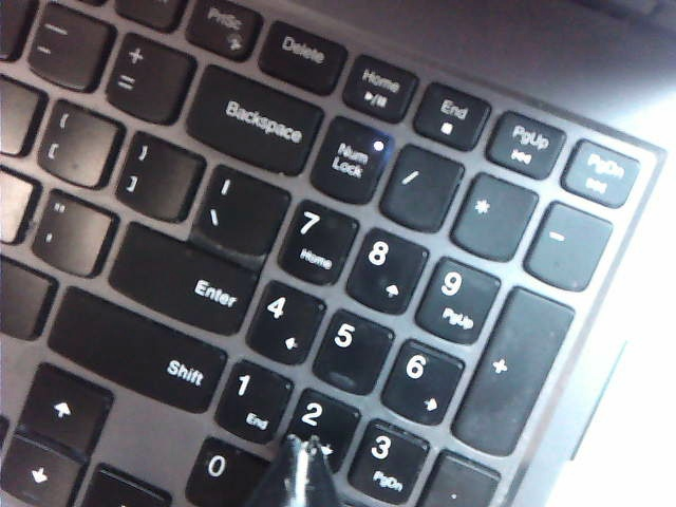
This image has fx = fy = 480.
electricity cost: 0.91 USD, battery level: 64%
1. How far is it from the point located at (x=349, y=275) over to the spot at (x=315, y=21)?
53 mm
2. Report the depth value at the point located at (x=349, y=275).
103 mm
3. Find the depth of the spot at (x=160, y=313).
107 mm
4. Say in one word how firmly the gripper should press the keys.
Gently
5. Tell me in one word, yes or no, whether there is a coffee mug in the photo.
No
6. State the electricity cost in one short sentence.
The electricity cost is 0.91 USD.
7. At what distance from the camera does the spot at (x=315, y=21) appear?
100 mm
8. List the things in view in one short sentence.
I can see part of a dark laptop keyboard with a number pad, and a dark pointed gripper tip at the bottom edge.
